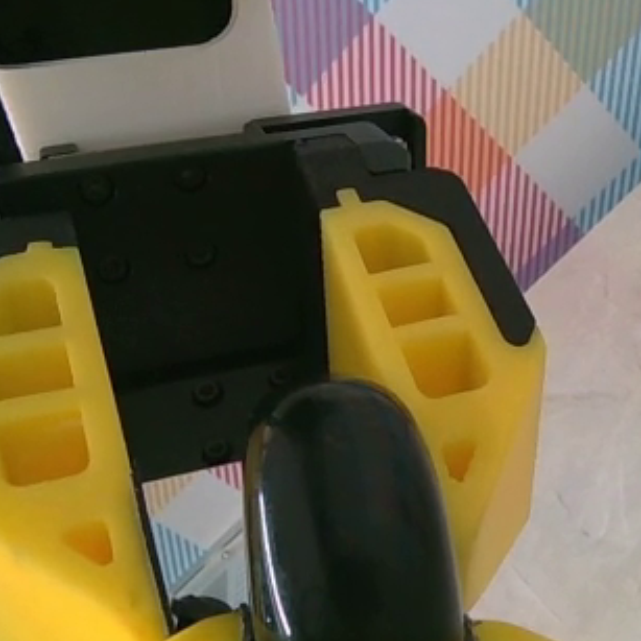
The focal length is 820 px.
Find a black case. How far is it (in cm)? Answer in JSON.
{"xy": [353, 527], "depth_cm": 7.5}
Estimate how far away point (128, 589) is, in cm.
9.2
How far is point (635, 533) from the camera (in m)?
0.481
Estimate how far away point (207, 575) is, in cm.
88.1
